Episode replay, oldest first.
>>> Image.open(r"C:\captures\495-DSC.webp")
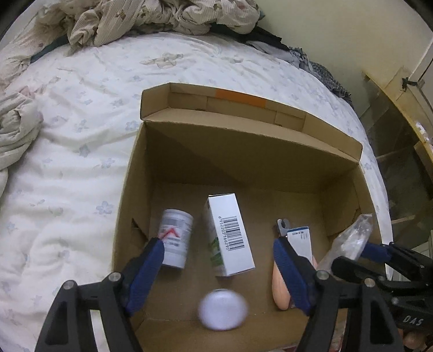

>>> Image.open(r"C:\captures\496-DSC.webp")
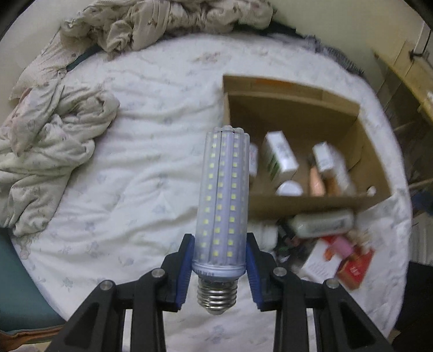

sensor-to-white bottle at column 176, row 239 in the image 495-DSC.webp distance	162 millimeters.
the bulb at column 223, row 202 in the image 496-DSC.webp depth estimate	110 millimeters.
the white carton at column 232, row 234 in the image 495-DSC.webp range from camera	155 millimeters.
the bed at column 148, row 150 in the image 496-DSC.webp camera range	332 millimeters.
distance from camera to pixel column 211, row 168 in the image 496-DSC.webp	121 millimeters.
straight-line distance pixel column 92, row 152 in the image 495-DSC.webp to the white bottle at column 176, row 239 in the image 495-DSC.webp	190 millimeters.
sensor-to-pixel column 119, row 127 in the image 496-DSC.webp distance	372 millimeters.
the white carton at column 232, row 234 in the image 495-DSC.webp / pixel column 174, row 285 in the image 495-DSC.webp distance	89 millimeters.
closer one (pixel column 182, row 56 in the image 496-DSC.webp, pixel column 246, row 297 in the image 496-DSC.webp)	Pixel column 246, row 297 in the image 496-DSC.webp.
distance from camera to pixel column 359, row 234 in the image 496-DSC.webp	208 millimeters.
